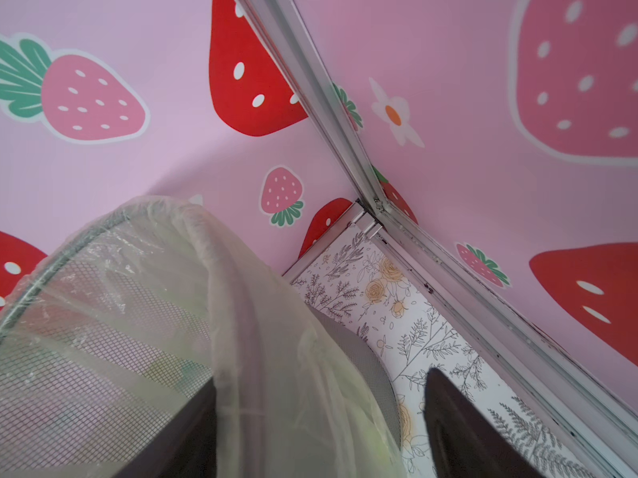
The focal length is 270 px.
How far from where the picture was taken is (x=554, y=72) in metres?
0.086

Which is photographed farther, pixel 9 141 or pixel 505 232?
pixel 9 141

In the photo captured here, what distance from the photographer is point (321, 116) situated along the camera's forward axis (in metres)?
0.306

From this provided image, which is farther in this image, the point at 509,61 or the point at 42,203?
the point at 42,203

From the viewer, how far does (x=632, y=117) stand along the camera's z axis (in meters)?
0.077

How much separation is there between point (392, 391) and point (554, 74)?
0.318 metres

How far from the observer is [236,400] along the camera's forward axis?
0.253ft

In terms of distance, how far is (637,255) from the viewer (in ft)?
0.363

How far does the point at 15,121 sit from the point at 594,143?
358 millimetres

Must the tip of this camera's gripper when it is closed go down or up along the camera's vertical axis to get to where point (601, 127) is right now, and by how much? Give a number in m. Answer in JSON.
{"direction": "up", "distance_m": 0.084}

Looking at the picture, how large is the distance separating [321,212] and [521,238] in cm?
29.7

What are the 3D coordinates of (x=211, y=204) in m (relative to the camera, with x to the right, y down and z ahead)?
(-0.133, -0.040, 0.336)

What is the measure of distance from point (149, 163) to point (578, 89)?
0.322 metres

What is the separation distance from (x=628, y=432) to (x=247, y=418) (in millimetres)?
332

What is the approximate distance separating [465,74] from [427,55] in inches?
0.91

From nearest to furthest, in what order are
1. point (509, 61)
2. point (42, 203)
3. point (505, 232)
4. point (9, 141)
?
point (509, 61) → point (505, 232) → point (9, 141) → point (42, 203)

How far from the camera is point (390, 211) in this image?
17.75 inches

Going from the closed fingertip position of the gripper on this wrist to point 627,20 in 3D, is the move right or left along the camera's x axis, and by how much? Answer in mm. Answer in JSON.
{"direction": "right", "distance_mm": 74}

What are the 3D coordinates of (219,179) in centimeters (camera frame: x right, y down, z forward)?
(-11.8, -6.6, 32.3)

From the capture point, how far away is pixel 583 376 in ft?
0.843

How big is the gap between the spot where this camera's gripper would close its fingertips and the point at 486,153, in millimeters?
142

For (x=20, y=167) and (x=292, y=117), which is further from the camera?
(x=292, y=117)

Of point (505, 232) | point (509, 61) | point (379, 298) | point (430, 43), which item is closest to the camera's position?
point (509, 61)

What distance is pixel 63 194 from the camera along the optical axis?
25.7 cm

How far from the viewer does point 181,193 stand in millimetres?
310

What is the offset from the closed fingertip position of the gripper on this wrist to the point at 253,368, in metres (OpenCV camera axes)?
(-0.023, -0.010, -0.010)

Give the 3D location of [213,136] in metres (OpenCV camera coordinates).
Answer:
(-0.113, -0.104, 0.291)
